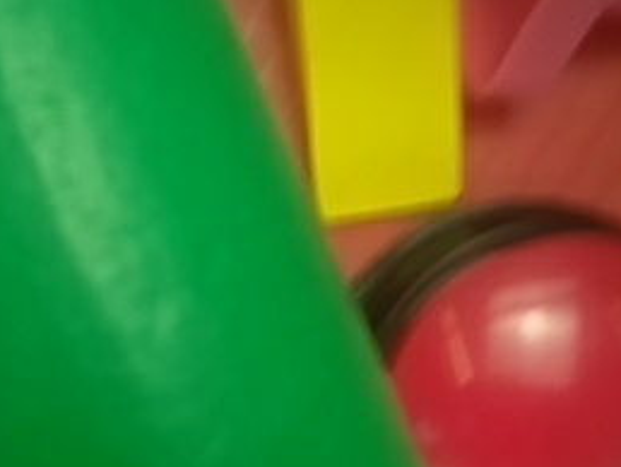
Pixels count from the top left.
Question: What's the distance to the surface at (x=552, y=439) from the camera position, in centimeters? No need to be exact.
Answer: Maybe 14 cm.

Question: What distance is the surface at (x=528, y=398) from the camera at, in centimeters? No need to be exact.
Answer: The surface at (x=528, y=398) sits about 14 cm away.

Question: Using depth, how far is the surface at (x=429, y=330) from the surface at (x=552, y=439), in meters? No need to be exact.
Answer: The distance is about 0.03 m.

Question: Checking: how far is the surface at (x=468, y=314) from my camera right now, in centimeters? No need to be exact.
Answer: The depth is 14 cm.

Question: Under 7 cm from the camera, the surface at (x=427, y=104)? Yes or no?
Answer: No

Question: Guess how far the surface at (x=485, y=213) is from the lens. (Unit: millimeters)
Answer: Approximately 162 mm.

